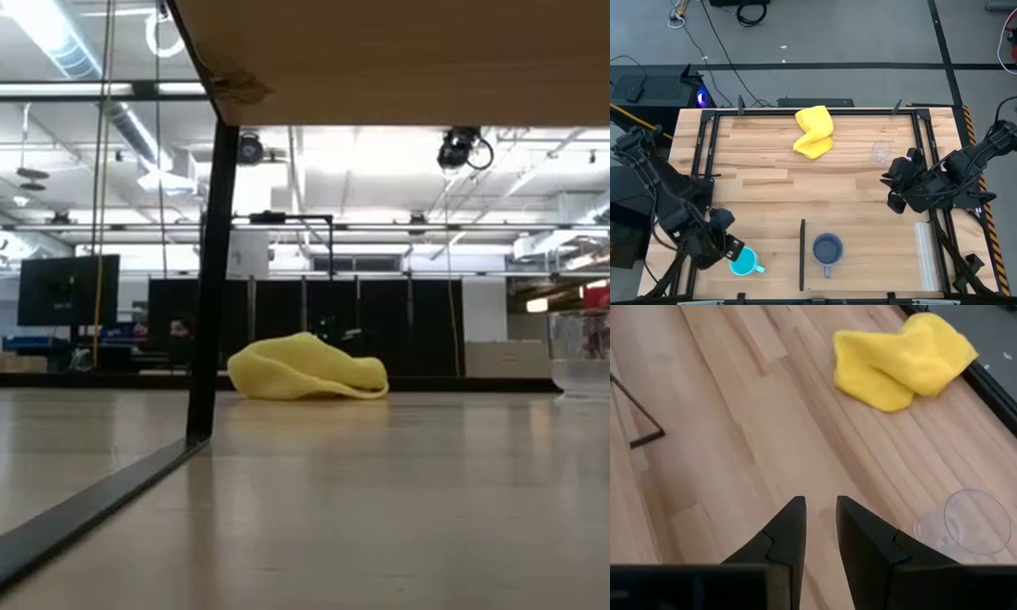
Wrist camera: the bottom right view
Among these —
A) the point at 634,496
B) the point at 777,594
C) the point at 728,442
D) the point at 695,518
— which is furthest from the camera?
the point at 728,442

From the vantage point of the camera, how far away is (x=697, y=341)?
483 mm

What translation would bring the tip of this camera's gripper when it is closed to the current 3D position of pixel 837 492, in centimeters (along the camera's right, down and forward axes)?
(2.9, 2.9, 28.1)

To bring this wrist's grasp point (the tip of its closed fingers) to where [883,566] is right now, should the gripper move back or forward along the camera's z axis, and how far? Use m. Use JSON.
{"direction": "back", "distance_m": 0.046}

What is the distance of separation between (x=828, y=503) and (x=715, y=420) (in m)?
0.21

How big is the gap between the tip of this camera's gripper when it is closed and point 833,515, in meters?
0.28

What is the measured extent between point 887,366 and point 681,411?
333 millimetres

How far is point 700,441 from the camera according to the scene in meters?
0.40

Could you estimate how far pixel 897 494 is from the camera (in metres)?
0.40

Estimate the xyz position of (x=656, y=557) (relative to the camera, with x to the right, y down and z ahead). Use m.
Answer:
(-0.122, 0.077, 0.205)

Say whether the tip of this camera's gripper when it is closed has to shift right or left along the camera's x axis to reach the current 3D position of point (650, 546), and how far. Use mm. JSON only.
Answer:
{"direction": "left", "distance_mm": 132}

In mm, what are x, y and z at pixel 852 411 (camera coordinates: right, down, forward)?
(62, -74, 446)

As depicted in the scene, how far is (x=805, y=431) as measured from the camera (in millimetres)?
424

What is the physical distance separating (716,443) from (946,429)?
36.1 centimetres

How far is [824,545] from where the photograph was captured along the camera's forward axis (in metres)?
0.36

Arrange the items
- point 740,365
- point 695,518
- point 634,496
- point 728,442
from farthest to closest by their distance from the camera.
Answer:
point 740,365 → point 728,442 → point 695,518 → point 634,496

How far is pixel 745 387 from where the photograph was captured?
0.45m

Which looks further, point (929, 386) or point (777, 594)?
point (929, 386)

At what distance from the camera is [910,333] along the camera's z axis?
445 mm

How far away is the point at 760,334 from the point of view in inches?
19.65

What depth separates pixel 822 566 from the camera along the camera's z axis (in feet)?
1.15

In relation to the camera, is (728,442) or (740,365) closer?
(728,442)

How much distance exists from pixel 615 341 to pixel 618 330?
28 mm

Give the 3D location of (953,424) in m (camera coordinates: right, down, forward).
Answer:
(0.225, -0.052, 0.454)

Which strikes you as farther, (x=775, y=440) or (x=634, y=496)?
(x=775, y=440)

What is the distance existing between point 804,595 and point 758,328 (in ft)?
1.48

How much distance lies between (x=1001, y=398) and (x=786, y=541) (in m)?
0.52
